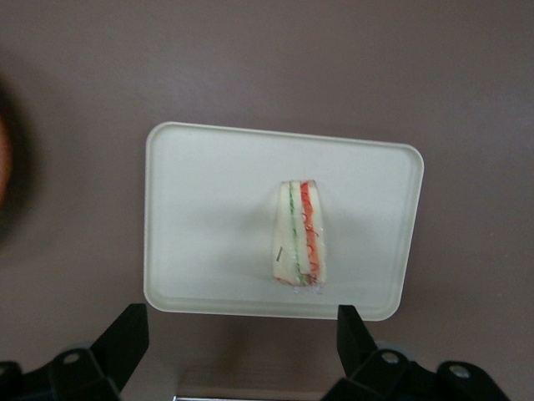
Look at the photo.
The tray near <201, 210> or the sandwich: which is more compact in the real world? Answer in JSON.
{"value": "sandwich"}
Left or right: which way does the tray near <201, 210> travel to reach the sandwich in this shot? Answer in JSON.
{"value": "right"}
